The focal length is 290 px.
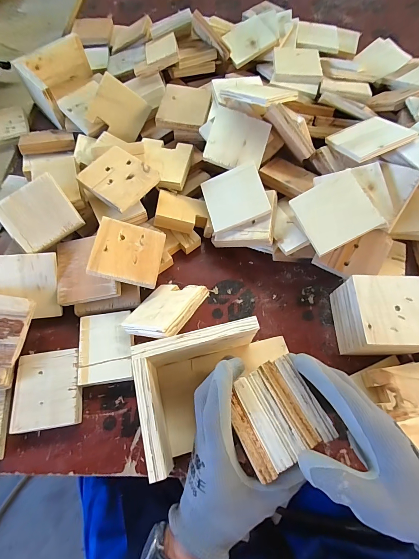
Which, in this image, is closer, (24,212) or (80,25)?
(24,212)

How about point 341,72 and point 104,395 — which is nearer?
point 104,395

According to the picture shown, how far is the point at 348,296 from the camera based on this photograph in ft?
1.274

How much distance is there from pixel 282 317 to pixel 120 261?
0.796 ft

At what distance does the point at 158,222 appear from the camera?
43.7cm

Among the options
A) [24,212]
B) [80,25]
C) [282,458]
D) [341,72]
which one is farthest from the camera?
[80,25]

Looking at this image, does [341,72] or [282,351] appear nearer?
[282,351]

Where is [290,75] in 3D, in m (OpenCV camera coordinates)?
(0.151, -0.378, 0.544)

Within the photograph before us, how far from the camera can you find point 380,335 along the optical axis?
13.57 inches

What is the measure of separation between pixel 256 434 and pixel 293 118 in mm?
425

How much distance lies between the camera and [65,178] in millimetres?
437

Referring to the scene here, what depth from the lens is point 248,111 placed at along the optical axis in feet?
1.592

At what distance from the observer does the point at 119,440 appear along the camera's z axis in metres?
0.357

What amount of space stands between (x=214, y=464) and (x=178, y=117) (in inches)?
19.84

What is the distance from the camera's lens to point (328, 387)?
0.268 m

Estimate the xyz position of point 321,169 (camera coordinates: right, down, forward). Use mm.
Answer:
(183, -180, 478)

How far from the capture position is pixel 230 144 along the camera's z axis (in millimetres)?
460

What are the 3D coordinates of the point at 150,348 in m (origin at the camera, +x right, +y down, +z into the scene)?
(-0.064, 0.074, 0.315)

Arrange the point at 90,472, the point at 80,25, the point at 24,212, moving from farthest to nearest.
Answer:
the point at 80,25 → the point at 24,212 → the point at 90,472

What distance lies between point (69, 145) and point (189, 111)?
0.733 ft

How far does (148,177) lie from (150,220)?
0.207 feet

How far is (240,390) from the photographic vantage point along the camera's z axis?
287 mm

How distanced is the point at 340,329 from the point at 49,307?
16.08 inches
